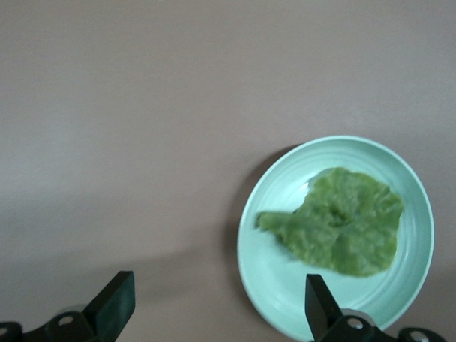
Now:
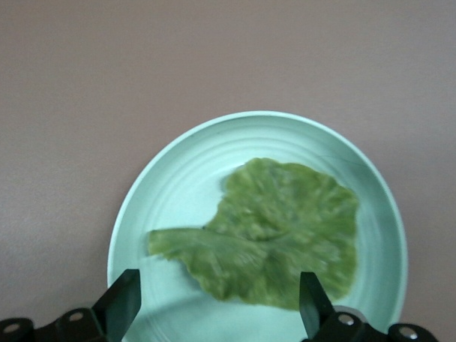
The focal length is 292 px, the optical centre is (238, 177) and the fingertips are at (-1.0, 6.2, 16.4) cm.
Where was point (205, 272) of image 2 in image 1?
[297, 243]
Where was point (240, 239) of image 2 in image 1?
[321, 224]
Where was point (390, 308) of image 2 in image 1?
[416, 282]
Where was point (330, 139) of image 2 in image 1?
[390, 158]
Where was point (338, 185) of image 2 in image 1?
[390, 192]
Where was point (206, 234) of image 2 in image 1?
[298, 217]
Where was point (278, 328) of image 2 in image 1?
[335, 286]
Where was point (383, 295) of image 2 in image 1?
[411, 272]
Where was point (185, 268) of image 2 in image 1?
[282, 239]
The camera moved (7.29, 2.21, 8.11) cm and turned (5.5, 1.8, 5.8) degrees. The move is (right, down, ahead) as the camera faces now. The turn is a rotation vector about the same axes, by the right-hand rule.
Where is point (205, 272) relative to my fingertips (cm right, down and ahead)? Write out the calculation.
Same point in image 1: (297, 243)
Lens distortion: small
With the camera's turn undone = (297, 243) rotated by (-5.5, -1.8, -5.8) degrees = (297, 267)
Shift in x = 297 - 205 = 92 px
Pixels from centre = 297 - 238 = 59 px
Depth = (focal length * move right - pixels from centre * move ahead) / shift = (292 * 7.29 - 59 * 8.11) / 92 = (2128.68 - 478.49) / 92 = 1650.19 / 92 = 17.9 cm
Right of the camera = (x - centre x) * depth / focal length = (205 - 238) * 17.9 / 292 = -2.0 cm
Down from the camera = (y - centre y) * depth / focal length = (272 - 177) * 17.9 / 292 = 5.8 cm
From the fingertips = (right, down, depth) - fingertips = (-2.0, 5.8, 17.9) - (-1.0, 6.2, 16.4) = (-1.0, -0.4, 1.5) cm
Between the fingers? maybe
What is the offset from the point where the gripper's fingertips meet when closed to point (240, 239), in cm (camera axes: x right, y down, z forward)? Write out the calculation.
Same point in image 1: (321, 224)
Lens distortion: small
With the camera's turn undone = (321, 224) rotated by (-5.5, -1.8, -5.8) degrees = (318, 244)
Shift in x = 318 - 240 = 78 px
Pixels from centre = 318 - 238 = 80 px
Depth = (focal length * move right - pixels from centre * move ahead) / shift = (292 * 7.29 - 80 * 8.11) / 78 = (2128.68 - 648.8) / 78 = 1479.88 / 78 = 19.0 cm
Right of the camera = (x - centre x) * depth / focal length = (240 - 238) * 19.0 / 292 = 0.1 cm
Down from the camera = (y - centre y) * depth / focal length = (239 - 177) * 19.0 / 292 = 4.0 cm
From the fingertips = (right, down, depth) - fingertips = (0.1, 4.0, 19.0) - (-1.0, 6.2, 16.4) = (1.1, -2.2, 2.6) cm
Between the fingers? no
